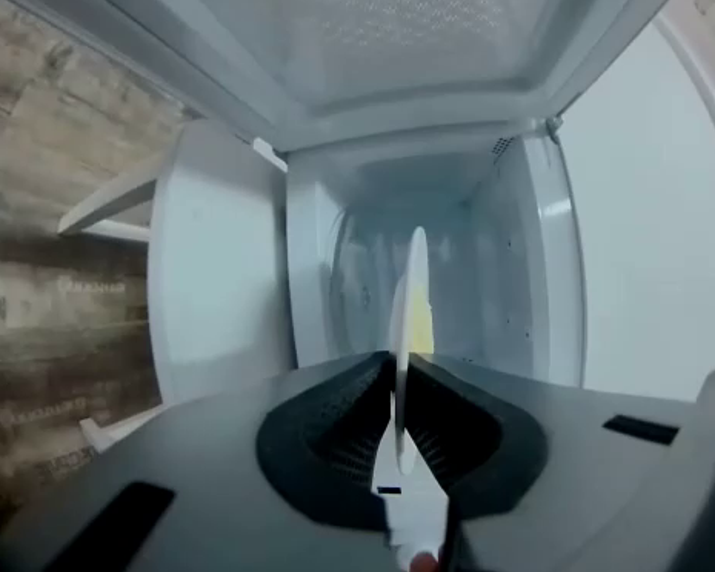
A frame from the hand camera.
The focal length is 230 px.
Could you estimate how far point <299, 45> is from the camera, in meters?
0.064 m.
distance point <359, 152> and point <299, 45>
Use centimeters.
10.8 cm.
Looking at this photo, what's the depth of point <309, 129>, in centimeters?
13.5 cm.
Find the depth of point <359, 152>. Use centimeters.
16.8 cm.
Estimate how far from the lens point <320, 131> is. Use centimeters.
13.8 cm.
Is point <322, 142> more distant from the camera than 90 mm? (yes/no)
Yes.
